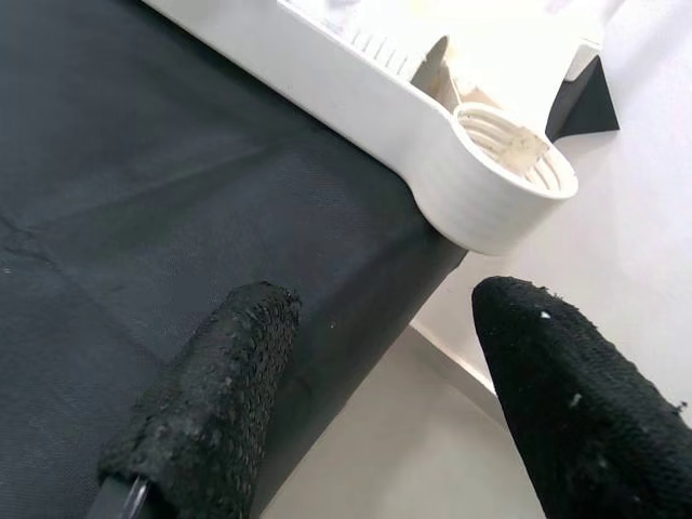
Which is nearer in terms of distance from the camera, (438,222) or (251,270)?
(251,270)

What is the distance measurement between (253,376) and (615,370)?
5.3 cm

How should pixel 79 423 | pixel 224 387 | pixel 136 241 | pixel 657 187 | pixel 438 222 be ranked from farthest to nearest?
pixel 657 187, pixel 438 222, pixel 136 241, pixel 79 423, pixel 224 387

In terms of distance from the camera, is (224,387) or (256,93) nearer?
(224,387)

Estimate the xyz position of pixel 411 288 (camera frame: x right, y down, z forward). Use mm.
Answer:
(25, 10, 178)

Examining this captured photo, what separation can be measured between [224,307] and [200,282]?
5.1 centimetres

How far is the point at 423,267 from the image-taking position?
0.186 meters

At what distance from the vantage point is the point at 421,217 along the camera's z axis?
194 mm

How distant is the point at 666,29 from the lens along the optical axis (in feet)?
1.786

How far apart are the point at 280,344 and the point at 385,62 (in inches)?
7.17

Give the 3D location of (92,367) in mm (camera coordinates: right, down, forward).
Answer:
(-58, 24, 101)

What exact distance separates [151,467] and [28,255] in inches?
3.39

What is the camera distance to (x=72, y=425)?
0.092 metres

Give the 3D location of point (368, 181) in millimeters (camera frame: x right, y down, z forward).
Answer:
(9, -36, 195)

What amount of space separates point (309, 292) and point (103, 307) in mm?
58

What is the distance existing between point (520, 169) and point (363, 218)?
77 millimetres

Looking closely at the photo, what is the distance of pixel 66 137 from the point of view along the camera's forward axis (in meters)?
0.139

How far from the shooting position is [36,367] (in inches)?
3.79

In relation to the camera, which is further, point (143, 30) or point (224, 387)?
point (143, 30)

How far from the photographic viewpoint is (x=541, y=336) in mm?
74

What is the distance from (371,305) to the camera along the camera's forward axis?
156 mm

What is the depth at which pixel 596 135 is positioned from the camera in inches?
24.84

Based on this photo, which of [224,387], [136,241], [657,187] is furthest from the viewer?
[657,187]
